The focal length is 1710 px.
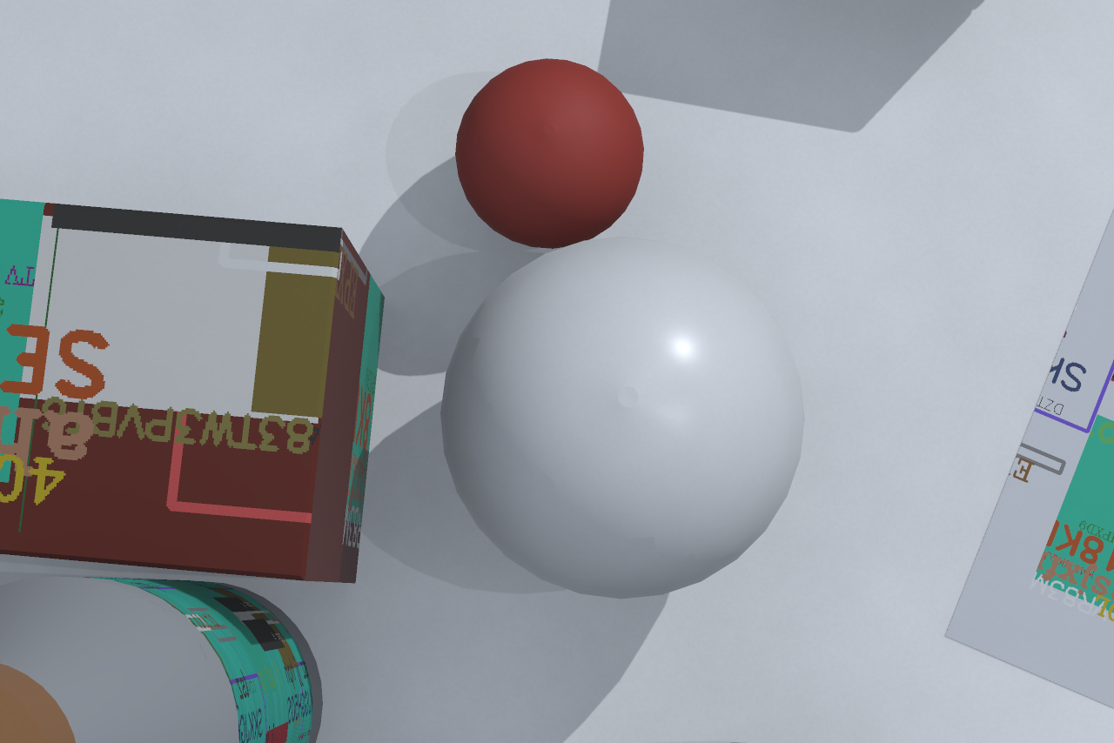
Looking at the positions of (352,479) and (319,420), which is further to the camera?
(352,479)

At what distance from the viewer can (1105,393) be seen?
1.232 feet

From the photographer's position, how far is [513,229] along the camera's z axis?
355 mm

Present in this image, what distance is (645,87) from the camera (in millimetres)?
385

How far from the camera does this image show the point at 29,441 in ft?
0.988

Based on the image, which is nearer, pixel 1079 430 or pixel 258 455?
pixel 258 455

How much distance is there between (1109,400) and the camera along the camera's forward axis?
0.375 metres

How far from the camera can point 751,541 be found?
33.0 centimetres

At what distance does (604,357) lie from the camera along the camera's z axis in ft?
1.004

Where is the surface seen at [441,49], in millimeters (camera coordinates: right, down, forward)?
(-26, -73, 387)

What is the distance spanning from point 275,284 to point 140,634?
7.5 centimetres

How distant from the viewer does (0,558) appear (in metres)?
0.372

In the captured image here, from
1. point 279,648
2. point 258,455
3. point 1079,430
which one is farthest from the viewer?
point 1079,430

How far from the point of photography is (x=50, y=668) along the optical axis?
234 millimetres

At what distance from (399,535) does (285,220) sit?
75mm

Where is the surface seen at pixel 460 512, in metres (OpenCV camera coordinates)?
(-0.021, 0.031, 0.373)

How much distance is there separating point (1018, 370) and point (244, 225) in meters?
0.174

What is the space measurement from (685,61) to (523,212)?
0.208ft

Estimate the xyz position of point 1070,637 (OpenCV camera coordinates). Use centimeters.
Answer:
(11.1, 5.7, 36.9)

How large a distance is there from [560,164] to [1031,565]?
13.5cm

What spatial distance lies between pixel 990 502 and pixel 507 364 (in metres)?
0.123

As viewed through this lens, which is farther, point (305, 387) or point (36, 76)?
point (36, 76)

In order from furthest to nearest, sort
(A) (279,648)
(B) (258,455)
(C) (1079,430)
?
(C) (1079,430) → (A) (279,648) → (B) (258,455)
